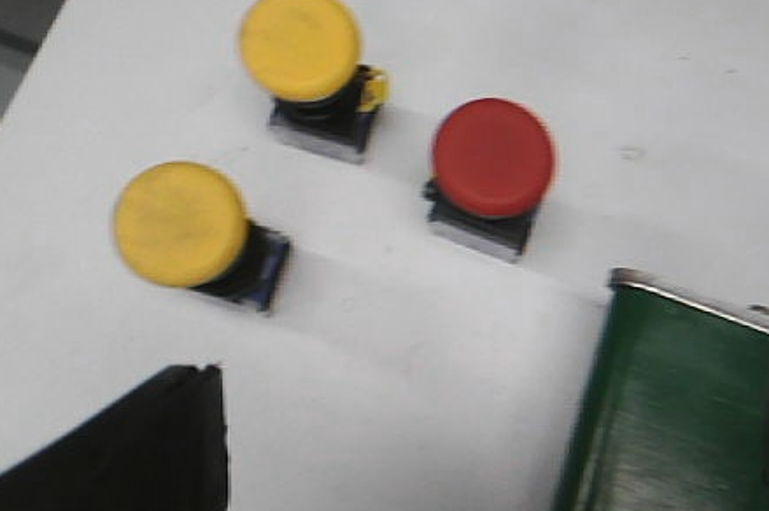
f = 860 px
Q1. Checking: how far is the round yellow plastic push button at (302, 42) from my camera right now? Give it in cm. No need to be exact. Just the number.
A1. 27

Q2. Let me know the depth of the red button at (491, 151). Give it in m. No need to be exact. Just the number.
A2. 0.26

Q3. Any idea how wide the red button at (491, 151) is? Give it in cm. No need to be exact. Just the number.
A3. 4

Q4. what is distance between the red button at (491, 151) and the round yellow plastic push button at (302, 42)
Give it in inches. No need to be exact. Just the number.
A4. 3

